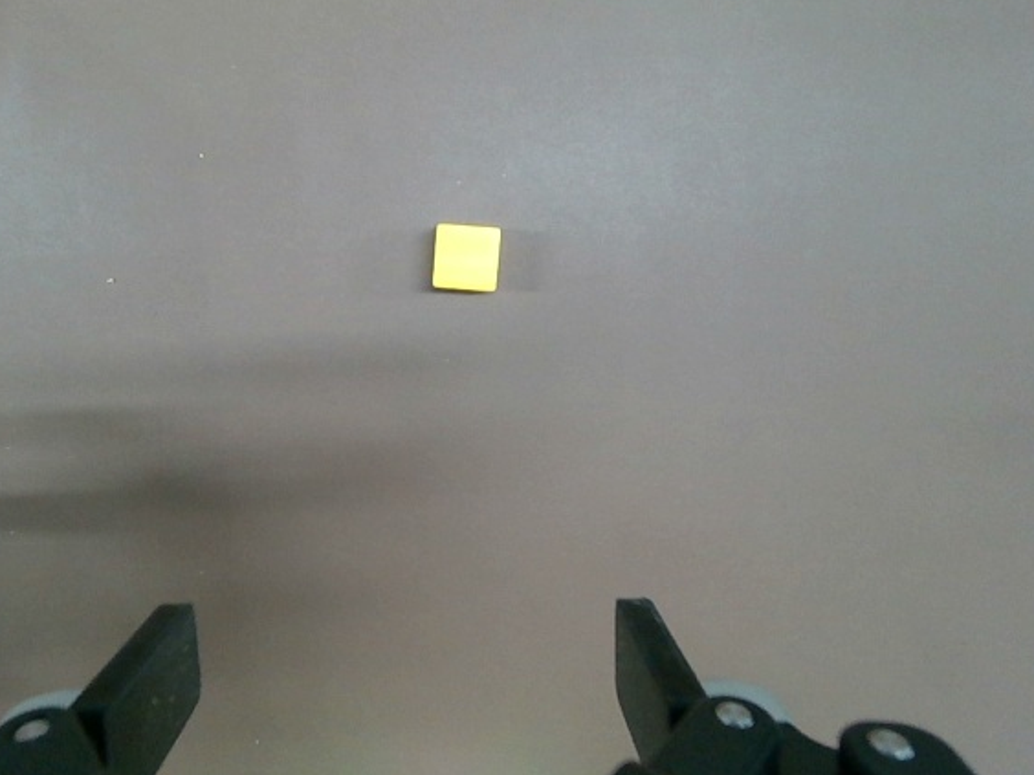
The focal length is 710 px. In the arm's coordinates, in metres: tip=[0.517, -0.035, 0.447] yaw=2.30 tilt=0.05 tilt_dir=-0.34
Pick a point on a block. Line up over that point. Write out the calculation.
Block: pixel (466, 255)
Where the gripper would land: (459, 350)
Error right in the picture: about 0.008 m
Error up in the picture: about 0.081 m
Picture right, in the arm's axes = (cos(yaw), sin(yaw)) = (cos(2.30), sin(2.30)) = (-0.666, 0.746)
Picture up, in the arm's axes = (-sin(yaw), cos(yaw)) = (-0.746, -0.666)
Move = error right * picture right + error up * picture up = 0.008 * (-0.666, 0.746) + 0.081 * (-0.746, -0.666) = (-0.066, -0.048) m
Goal = tip + move = (0.517, -0.035) + (-0.066, -0.048) = (0.451, -0.083) m
Distance to move = sqrt((-0.066)^2 + (-0.048)^2) = 0.082 m
Lined up to begin with (within 0.02 m)? 0.082 >= 0.02, so no
